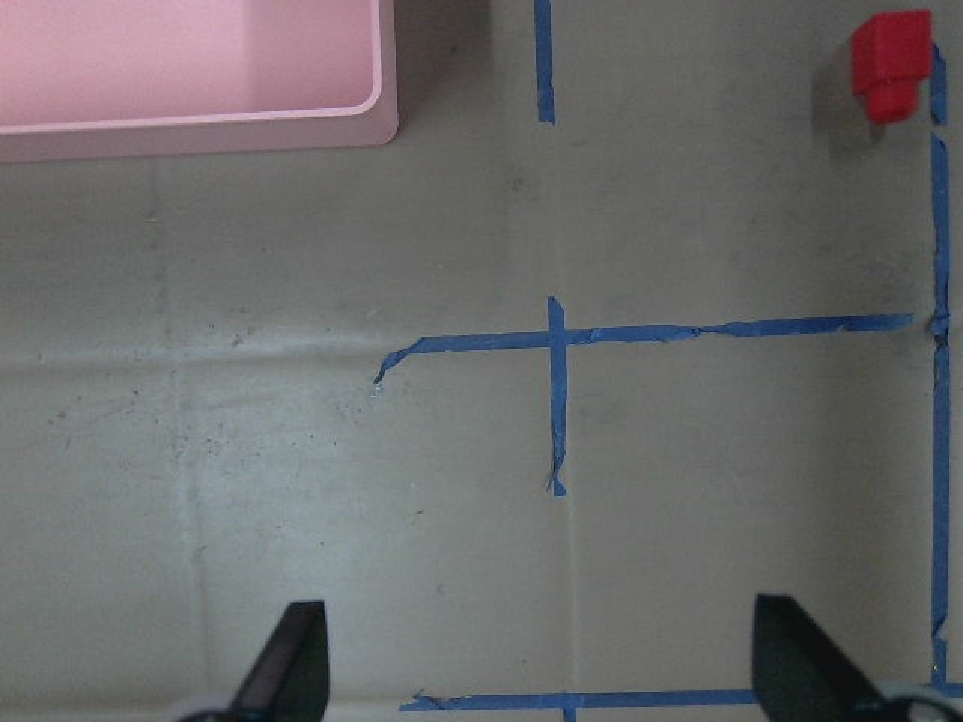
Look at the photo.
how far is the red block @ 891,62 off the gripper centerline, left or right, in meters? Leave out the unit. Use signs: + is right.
0.22
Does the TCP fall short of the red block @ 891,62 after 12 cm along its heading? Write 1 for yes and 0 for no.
1
